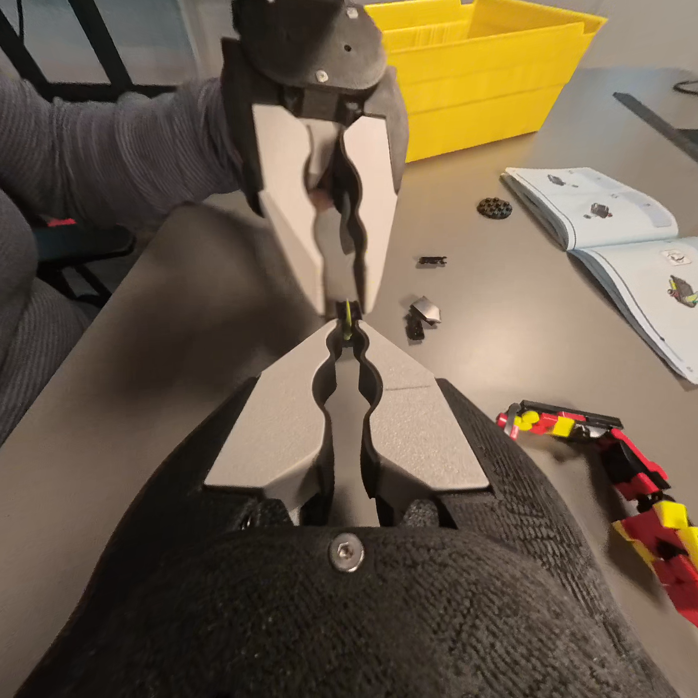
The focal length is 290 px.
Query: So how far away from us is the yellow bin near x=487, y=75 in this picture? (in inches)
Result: 11.8in.
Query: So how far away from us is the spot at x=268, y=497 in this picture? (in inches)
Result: 2.5in.
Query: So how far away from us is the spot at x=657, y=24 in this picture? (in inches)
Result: 75.7in.
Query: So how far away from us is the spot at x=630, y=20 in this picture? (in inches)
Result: 75.5in.
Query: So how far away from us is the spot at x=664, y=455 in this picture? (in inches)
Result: 6.2in.
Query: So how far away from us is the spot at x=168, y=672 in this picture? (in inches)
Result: 1.5in.
